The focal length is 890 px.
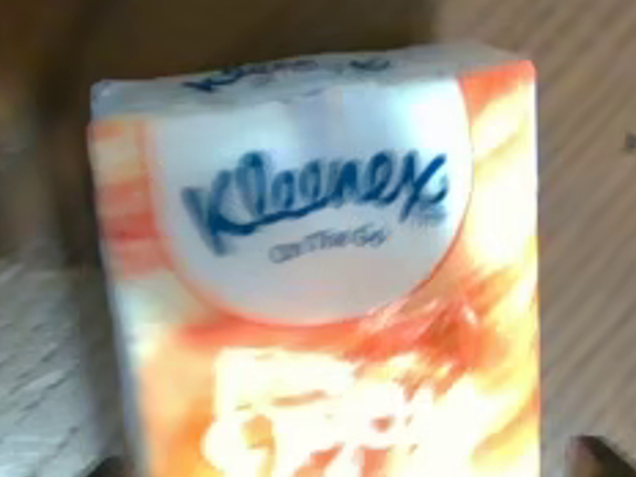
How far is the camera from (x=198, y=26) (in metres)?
0.12

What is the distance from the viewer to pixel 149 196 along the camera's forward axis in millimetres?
91

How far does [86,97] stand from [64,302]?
0.094 ft

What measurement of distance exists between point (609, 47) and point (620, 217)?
3.0 centimetres

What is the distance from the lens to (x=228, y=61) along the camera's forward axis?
0.12m

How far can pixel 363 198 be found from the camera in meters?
0.09

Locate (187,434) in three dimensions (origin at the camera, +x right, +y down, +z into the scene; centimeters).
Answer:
(-1.4, 2.1, 9.8)

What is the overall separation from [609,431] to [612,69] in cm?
6.8

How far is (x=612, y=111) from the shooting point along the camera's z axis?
146 millimetres

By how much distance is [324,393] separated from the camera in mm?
100

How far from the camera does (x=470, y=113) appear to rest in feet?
0.32

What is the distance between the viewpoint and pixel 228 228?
9.2 centimetres

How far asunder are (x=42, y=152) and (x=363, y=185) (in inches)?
1.88

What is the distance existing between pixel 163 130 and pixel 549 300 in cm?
8.7

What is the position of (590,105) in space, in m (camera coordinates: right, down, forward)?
(0.045, -0.022, 0.144)

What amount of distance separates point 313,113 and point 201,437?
0.04 meters

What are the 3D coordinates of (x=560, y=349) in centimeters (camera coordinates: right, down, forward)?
(4.3, 1.9, 15.6)

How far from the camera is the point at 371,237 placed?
3.74 inches
